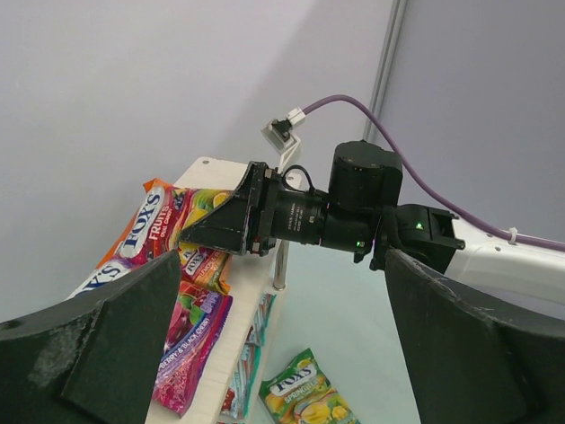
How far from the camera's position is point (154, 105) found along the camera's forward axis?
0.667 metres

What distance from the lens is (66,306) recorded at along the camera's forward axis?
89mm

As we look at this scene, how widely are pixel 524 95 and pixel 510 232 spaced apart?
514 mm

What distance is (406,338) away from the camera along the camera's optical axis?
12.2cm

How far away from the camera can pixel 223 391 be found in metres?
0.315

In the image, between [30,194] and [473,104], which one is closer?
[30,194]

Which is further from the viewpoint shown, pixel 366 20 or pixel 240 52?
pixel 366 20

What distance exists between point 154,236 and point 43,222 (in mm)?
389

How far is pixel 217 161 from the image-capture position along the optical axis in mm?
654

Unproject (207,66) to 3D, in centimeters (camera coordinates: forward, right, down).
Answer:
(68.7, -14.6, -28.4)

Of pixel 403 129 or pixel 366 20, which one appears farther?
pixel 403 129

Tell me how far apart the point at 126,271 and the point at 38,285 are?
1.628 feet

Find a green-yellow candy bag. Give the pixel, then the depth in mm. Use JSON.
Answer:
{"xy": [305, 401], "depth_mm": 625}

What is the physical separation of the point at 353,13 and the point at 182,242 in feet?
2.317

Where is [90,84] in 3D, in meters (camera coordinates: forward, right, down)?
(0.586, -0.321, -0.212)

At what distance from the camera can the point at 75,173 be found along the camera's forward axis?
649mm

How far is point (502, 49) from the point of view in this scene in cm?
72.9

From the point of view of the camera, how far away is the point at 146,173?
2.402 ft
